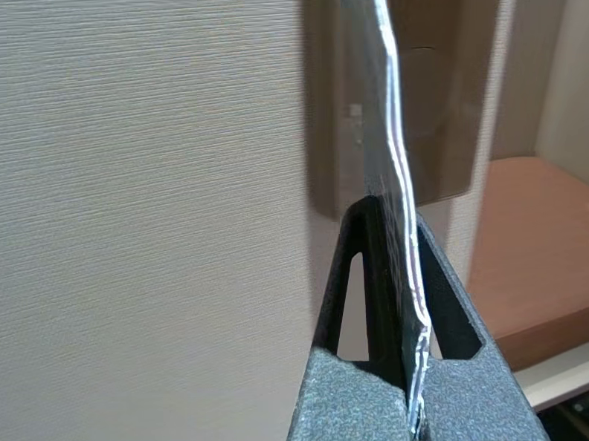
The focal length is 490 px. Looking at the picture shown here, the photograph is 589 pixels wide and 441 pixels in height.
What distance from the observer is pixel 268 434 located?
0.287 metres

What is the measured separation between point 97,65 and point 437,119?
129 millimetres

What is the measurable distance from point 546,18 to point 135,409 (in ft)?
3.210

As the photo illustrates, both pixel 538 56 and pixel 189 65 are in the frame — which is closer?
pixel 189 65

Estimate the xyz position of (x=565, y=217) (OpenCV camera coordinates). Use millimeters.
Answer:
(468, -5, 795)

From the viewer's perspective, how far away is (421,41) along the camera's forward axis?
0.181m

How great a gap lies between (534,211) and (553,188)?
0.118 metres

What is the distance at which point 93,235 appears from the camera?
193 millimetres

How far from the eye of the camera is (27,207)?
0.181 metres

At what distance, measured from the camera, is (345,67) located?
18.0cm

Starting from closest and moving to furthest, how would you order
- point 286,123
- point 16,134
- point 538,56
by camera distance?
point 16,134
point 286,123
point 538,56

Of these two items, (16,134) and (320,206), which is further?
(320,206)

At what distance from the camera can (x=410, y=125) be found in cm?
19.9

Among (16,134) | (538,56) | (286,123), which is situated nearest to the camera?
(16,134)

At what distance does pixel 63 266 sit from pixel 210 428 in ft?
0.420

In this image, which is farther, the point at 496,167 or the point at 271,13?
the point at 496,167

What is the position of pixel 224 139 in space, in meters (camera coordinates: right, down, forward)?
(-0.026, -0.031, 0.192)

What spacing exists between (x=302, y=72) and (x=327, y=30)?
2.0 cm

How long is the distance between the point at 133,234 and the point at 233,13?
0.092 m

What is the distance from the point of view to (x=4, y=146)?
169mm

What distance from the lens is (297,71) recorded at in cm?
18.7

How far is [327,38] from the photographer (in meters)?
0.174

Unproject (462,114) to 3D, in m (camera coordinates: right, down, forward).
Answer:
(0.072, -0.045, 0.203)
